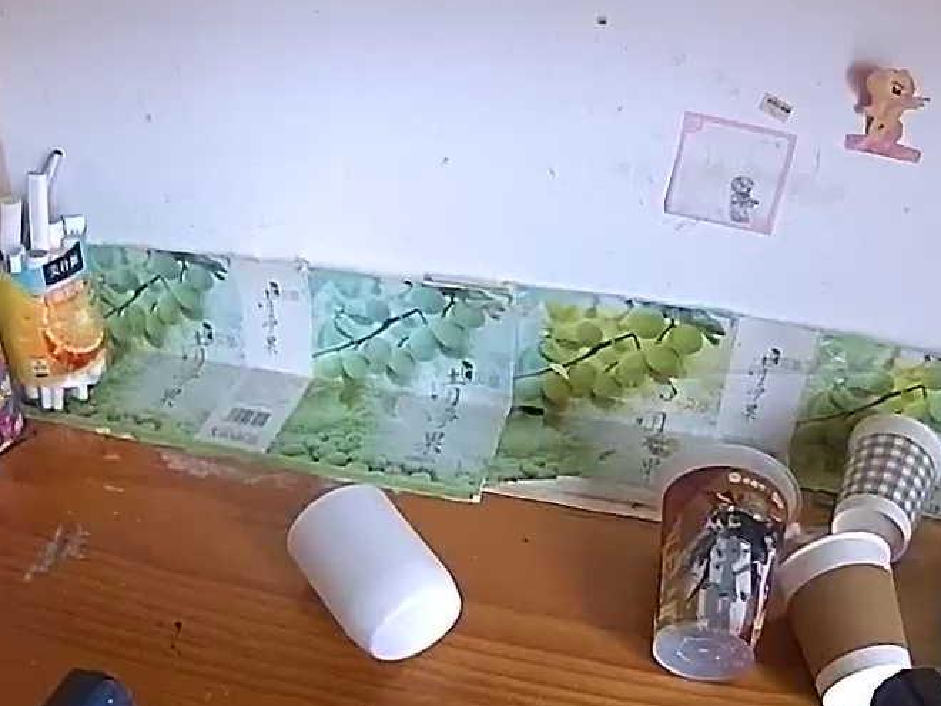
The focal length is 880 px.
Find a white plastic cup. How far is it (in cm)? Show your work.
Pixel: (372, 569)
Endpoints: (318, 497), (430, 647)
Size in pixels = sqrt((430 - 318)^2 + (647 - 497)^2) = 187 px
True size: about 10.1 cm
Depth = focal length * true size / size in pixels = 880 * 10.1 / 187 = 47.5 cm
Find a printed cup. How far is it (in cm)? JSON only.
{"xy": [713, 576], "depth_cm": 43.6}
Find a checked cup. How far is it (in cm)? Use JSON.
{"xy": [886, 467], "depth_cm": 52.0}
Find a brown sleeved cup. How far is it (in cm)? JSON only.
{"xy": [844, 622], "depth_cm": 42.3}
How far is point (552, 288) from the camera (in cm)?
58.3
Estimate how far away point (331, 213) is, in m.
0.581
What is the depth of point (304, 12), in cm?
49.9
